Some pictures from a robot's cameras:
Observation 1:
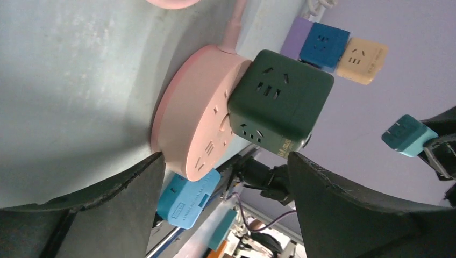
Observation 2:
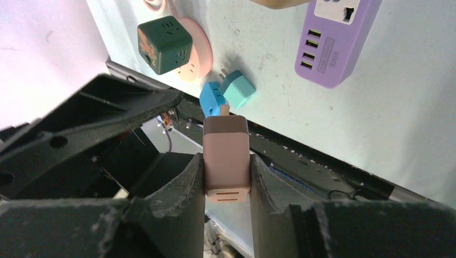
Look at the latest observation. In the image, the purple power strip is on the right.
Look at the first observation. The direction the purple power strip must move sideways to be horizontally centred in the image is left.
